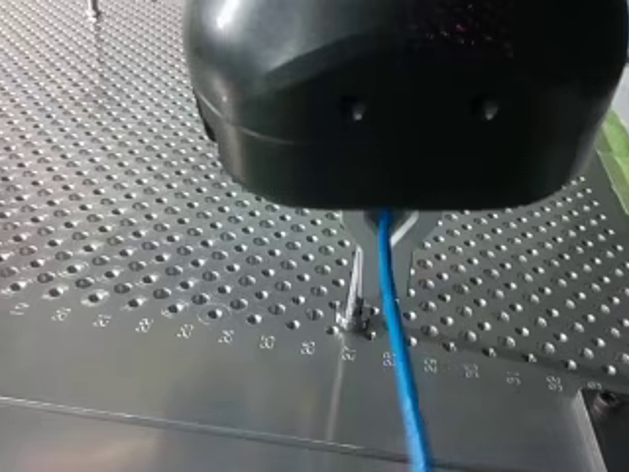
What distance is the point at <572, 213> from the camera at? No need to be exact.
43 centimeters
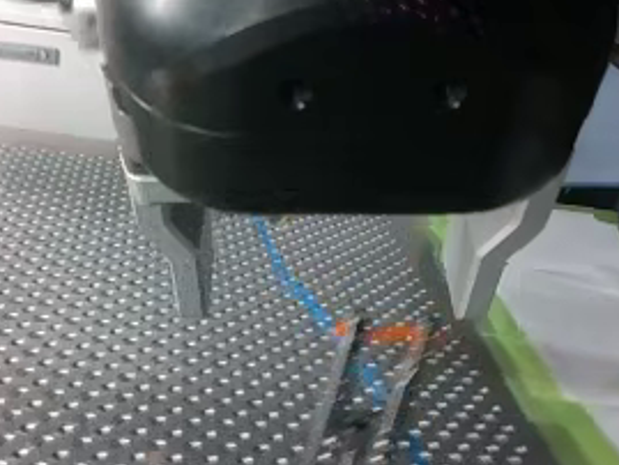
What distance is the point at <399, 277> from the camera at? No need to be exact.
64 centimeters
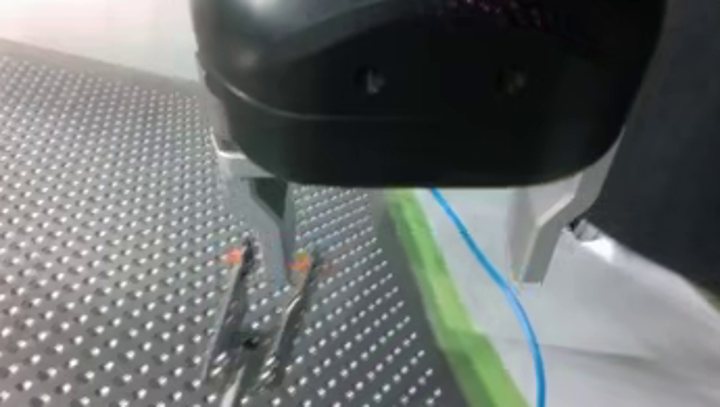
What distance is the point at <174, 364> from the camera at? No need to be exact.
39 centimeters
